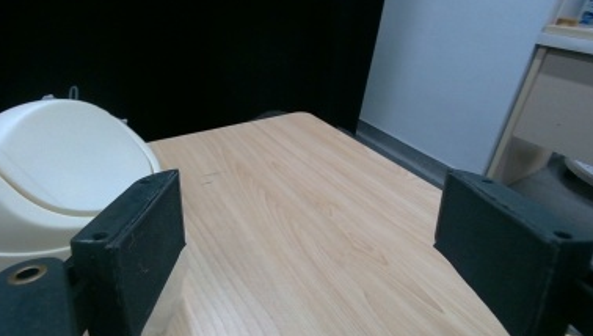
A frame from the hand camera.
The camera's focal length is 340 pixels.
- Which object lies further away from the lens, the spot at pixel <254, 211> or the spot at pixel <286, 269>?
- The spot at pixel <254, 211>.
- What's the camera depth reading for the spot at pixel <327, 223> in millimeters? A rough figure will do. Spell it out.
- Four hundred forty-three millimetres.
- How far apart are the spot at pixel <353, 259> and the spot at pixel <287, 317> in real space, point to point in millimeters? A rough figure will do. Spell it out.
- One hundred eight millimetres.
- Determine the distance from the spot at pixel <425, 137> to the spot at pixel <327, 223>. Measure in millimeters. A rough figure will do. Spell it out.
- One thousand four hundred eighty-nine millimetres.
